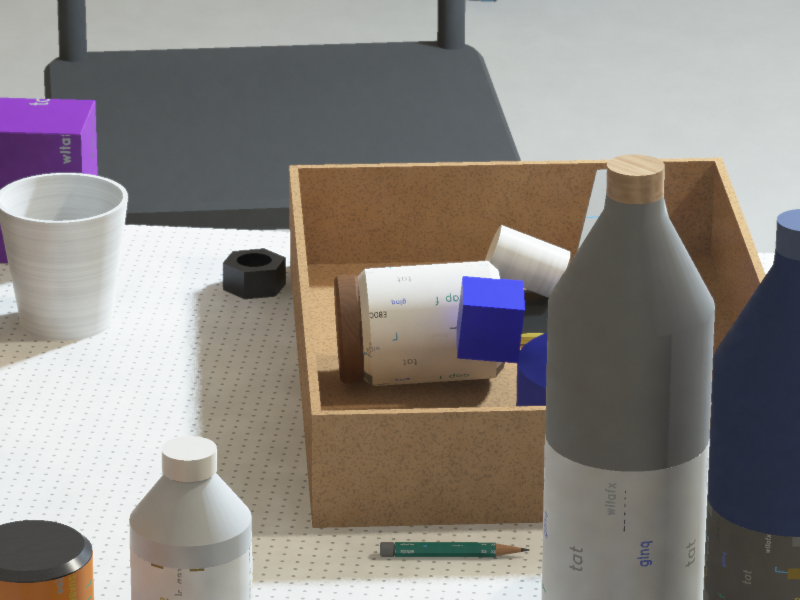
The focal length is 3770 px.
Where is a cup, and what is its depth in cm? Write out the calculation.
Location: (63, 251)
Edge pixels: (63, 340), (64, 173)
Span in pixels = √((64 − 63)² + (340 − 173)²) = 167 px
Real span ≈ 11.6 cm
Distance from the camera = focal length × real span / span in pixels = 3770 × 11.6 / 167 = 261.9 cm
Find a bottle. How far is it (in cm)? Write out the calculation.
Location: (190, 531)
Edge pixels: (129, 518), (251, 518)
Span in pixels = 251 − 129 = 122 px
Real span ≈ 6.6 cm
Distance from the camera = focal length × real span / span in pixels = 3770 × 6.6 / 122 = 204.0 cm
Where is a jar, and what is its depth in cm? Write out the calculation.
Location: (405, 325)
Edge pixels: (415, 266), (422, 382)
Span in pixels = √((422 − 415)² + (382 − 266)²) = 116 px
Real span ≈ 7.4 cm
Distance from the camera = focal length × real span / span in pixels = 3770 × 7.4 / 116 = 240.5 cm
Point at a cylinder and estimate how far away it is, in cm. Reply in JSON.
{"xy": [527, 260], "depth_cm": 252.3}
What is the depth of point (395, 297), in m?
2.40
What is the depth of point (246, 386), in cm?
244.2
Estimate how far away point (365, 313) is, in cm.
239.4
